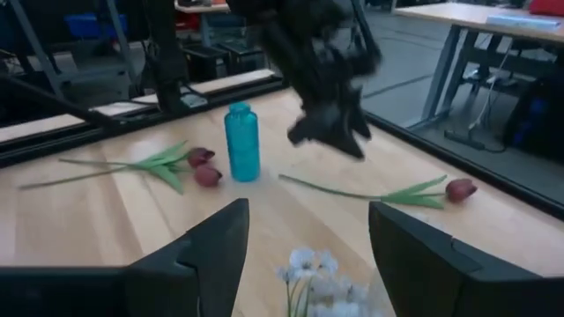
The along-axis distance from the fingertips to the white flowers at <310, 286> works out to 17 cm.
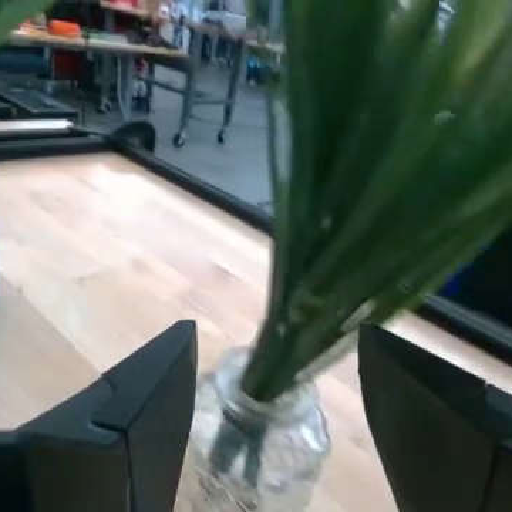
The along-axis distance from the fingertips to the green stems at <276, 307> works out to 2 cm.
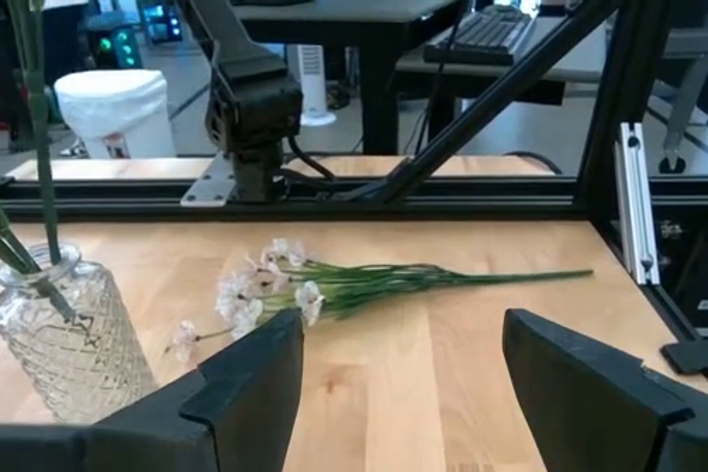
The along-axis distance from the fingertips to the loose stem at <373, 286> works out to 25 cm.
